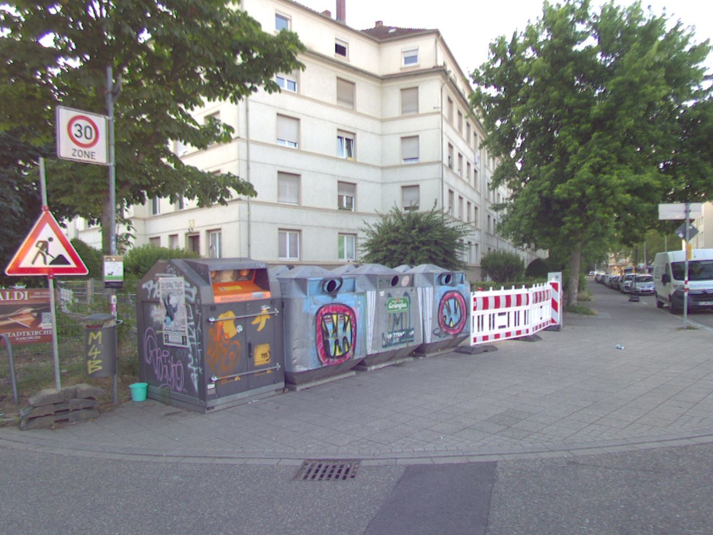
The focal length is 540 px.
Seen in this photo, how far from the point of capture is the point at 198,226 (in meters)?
30.0

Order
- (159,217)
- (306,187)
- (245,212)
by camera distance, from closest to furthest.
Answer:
(245,212)
(306,187)
(159,217)

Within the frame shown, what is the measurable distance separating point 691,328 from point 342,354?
10900 millimetres

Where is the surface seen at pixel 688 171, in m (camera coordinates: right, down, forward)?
(11.01, -3.07, 17.86)

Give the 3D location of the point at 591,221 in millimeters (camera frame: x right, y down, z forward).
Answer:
(9090, -1705, 20870)

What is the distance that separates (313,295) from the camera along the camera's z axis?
23.6 feet

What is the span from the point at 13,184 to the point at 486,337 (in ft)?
35.7

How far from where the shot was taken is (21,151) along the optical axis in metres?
13.0

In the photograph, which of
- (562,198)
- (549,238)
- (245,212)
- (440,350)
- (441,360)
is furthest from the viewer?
(245,212)

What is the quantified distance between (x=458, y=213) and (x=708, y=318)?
22.3 m

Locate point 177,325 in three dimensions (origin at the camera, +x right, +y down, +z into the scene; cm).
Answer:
(-216, 69, 657)

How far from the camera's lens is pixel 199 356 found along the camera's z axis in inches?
247

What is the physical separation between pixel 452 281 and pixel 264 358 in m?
4.42

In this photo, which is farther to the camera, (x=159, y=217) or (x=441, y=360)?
(x=159, y=217)

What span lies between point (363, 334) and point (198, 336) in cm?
260

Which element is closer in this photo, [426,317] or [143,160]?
[143,160]

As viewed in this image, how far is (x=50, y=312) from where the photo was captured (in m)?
8.71

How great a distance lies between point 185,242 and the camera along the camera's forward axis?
31101 millimetres

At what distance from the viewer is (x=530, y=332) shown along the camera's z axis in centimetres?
1141

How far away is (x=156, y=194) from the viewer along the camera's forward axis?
978cm

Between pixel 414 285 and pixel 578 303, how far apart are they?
1310 centimetres

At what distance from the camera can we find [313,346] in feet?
23.6

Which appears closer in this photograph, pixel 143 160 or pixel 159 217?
pixel 143 160
